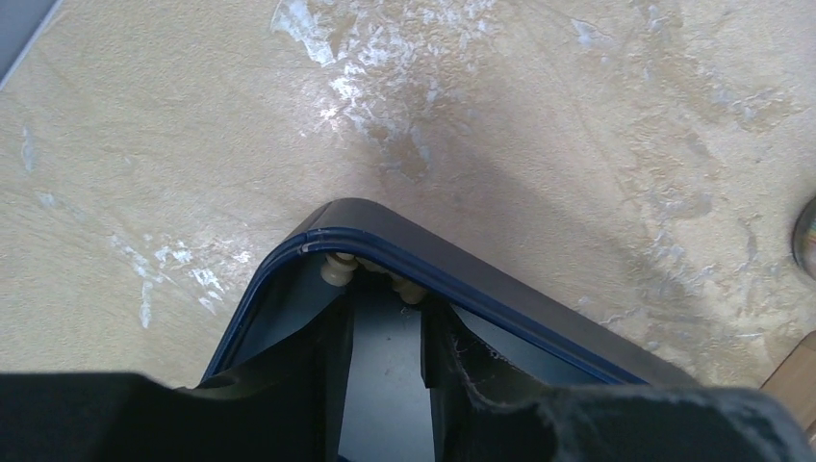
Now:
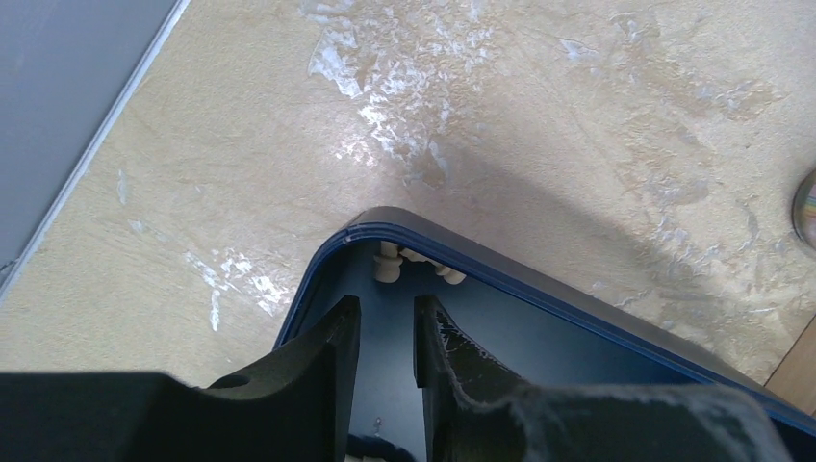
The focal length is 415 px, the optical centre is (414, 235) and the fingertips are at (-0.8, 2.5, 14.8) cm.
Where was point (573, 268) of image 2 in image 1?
[559, 280]
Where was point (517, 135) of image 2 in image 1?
[512, 127]
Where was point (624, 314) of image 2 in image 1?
[607, 334]
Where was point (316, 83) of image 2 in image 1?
[279, 43]
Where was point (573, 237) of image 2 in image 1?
[564, 246]
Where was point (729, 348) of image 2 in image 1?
[711, 373]
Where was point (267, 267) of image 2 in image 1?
[212, 258]
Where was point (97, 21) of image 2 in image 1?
out of view
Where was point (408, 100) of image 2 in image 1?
[390, 75]
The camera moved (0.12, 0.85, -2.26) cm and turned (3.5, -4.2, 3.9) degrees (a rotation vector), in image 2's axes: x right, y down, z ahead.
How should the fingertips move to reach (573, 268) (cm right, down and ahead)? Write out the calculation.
Same point in image 1: (559, 280)
Lens distortion: small
Corrected for the turn = (559, 280) rotated by (-3.5, 4.2, -3.9) degrees = (599, 296)
Parallax in y = 296 - 268 = 28 px
Pixels from centre = 296 - 235 = 61 px
Depth = (focal length * move down - pixels from centre * move ahead) / parallax = (415 * 0.85 - 61 * (-2.26)) / 28 = (352.75 - (-137.86)) / 28 = 490.61 / 28 = 17.5 cm
Right of the camera = (x - centre x) * depth / focal length = (573 - 414) * 17.5 / 415 = 6.7 cm
Down from the camera = (y - centre y) * depth / focal length = (268 - 235) * 17.5 / 415 = 1.4 cm
Offset = (right, down, depth) - fingertips = (6.7, 1.4, 17.5) - (-0.8, 2.5, 14.8) = (7.5, -1.1, 2.7) cm
Would closing now pinch that exact spot? no
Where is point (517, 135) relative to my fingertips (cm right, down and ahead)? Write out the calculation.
Same point in image 1: (512, 127)
Lens distortion: small
Corrected for the turn = (512, 127) rotated by (-3.5, 4.2, -3.9) degrees = (536, 144)
Parallax in x = 536 - 517 = 19 px
Pixels from centre = 536 - 414 = 122 px
Depth = (focal length * move right - pixels from centre * move ahead) / parallax = (415 * 0.12 - 122 * (-2.26)) / 19 = (49.8 - (-275.72)) / 19 = 325.52 / 19 = 17.1 cm
Right of the camera = (x - centre x) * depth / focal length = (517 - 414) * 17.1 / 415 = 4.2 cm
Down from the camera = (y - centre y) * depth / focal length = (135 - 235) * 17.1 / 415 = -4.1 cm
Offset = (right, down, depth) - fingertips = (4.2, -4.1, 17.1) - (-0.8, 2.5, 14.8) = (5.0, -6.6, 2.3) cm
Would closing now pinch that exact spot? no
